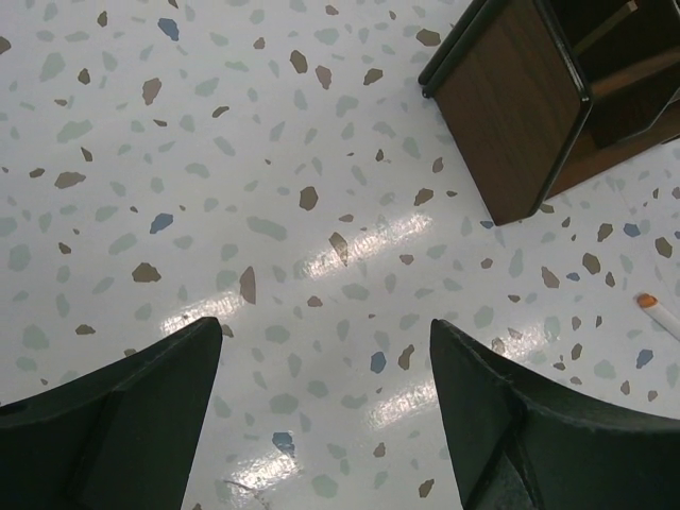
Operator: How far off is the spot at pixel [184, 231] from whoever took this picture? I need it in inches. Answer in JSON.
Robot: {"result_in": 12.0}
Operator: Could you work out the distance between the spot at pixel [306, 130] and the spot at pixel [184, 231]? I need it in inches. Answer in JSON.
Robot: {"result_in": 4.8}
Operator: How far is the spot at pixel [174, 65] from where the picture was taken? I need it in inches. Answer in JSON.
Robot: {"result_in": 12.5}
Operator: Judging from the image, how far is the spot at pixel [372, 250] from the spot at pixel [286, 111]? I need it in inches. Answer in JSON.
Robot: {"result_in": 5.1}
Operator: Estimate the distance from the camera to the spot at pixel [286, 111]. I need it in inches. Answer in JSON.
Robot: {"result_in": 12.8}
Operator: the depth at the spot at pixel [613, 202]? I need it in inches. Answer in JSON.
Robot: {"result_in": 13.9}
